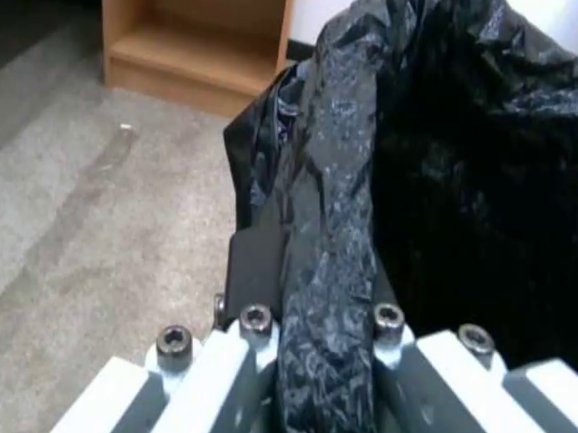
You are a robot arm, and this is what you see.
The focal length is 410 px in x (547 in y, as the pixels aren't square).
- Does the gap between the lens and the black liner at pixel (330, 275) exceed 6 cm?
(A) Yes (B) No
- A
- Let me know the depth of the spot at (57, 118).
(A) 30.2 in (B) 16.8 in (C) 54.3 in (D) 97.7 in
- A
